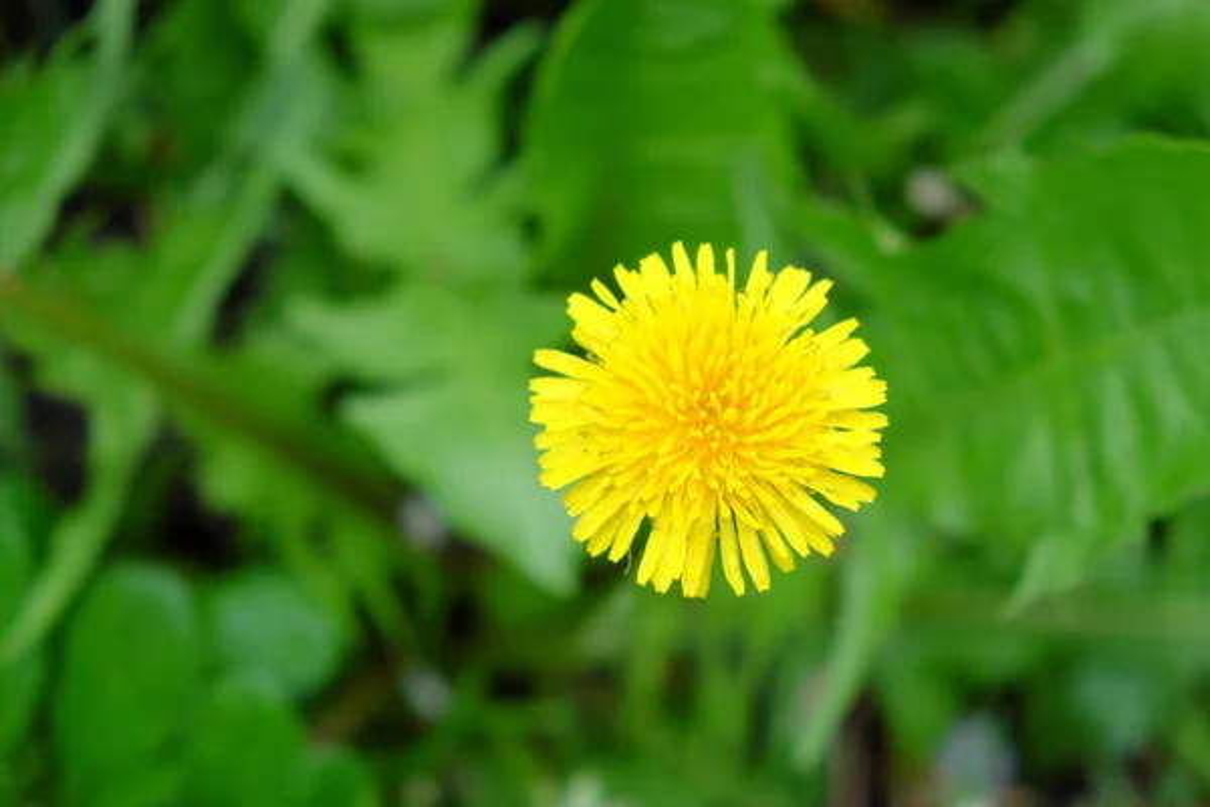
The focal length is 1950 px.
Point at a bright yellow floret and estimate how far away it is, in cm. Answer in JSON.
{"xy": [708, 422], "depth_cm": 22.2}
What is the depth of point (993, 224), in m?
0.30
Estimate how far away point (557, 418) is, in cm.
22.0
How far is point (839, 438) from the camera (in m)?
0.22
